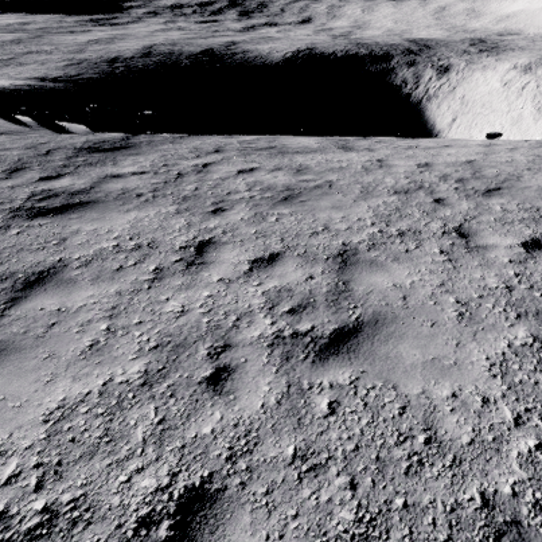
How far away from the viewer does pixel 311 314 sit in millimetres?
5012

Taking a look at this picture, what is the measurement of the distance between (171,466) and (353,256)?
3886mm

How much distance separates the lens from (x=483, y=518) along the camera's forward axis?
291 cm

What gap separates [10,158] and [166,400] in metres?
9.31

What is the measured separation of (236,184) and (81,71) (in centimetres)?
8441

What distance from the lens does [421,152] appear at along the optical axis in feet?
37.2

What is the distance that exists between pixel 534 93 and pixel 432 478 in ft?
270

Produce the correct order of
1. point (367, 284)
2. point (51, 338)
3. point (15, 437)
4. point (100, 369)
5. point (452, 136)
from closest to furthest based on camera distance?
point (15, 437) → point (100, 369) → point (51, 338) → point (367, 284) → point (452, 136)

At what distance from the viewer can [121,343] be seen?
4.62m

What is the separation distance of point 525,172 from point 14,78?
8212 centimetres

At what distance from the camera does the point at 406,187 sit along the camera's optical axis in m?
8.67

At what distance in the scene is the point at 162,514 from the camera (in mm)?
3016

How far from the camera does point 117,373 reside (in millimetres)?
4233

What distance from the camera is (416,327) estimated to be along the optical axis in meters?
4.75

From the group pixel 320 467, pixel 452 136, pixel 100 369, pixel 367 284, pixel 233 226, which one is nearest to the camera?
pixel 320 467

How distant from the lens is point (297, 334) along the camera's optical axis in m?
4.69

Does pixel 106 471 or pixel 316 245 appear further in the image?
pixel 316 245

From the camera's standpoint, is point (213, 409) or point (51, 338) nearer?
point (213, 409)

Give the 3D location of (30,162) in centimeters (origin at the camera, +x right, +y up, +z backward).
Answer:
(-556, 251, -1029)

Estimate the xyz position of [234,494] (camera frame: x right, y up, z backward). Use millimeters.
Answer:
(-260, -1640, -3128)

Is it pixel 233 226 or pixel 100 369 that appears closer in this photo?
pixel 100 369

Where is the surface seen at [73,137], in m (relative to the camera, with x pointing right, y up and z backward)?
(-5.46, 3.68, -12.29)

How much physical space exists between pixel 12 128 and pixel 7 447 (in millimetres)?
15810
